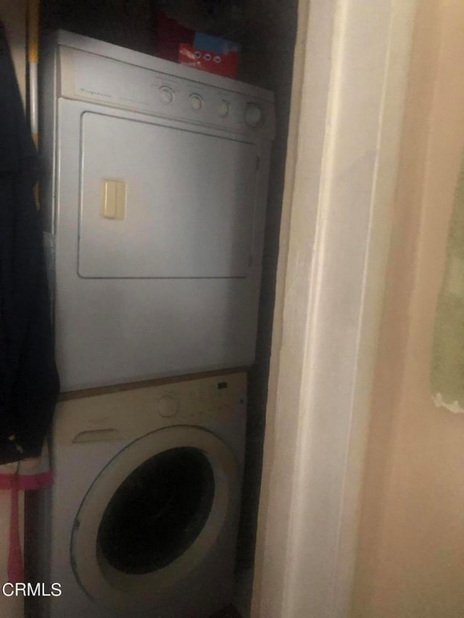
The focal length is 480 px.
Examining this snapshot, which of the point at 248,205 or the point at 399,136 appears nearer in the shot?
the point at 399,136

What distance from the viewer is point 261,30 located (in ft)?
5.71

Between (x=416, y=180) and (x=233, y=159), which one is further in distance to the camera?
(x=233, y=159)

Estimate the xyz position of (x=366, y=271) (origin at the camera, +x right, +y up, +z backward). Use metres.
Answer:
(0.17, 0.05, -0.61)

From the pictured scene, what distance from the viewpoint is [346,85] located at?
0.58m

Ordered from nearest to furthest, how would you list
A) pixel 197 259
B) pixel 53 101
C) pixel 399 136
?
pixel 399 136
pixel 53 101
pixel 197 259

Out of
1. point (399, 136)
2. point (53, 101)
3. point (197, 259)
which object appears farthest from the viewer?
point (197, 259)

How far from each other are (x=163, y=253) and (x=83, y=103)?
0.38 metres

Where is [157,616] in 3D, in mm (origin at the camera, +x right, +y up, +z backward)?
(-214, -886, -1394)

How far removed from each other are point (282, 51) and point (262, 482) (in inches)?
59.1

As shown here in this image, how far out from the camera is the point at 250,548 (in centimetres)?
175

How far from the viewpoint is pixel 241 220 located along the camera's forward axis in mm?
1370

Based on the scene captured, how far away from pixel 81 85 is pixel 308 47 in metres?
0.61

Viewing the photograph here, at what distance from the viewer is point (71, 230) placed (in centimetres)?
108

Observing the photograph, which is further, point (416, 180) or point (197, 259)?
point (197, 259)

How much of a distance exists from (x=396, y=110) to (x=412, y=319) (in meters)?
0.26

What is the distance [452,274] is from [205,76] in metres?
0.91

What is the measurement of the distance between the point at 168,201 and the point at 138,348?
15.0 inches

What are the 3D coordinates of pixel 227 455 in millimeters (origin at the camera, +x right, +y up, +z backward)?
(-14, -440, -1452)

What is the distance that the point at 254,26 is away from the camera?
1.75m

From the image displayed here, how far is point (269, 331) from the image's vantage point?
1.70 metres

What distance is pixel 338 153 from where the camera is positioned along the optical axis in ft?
1.96

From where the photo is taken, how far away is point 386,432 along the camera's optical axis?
67 cm
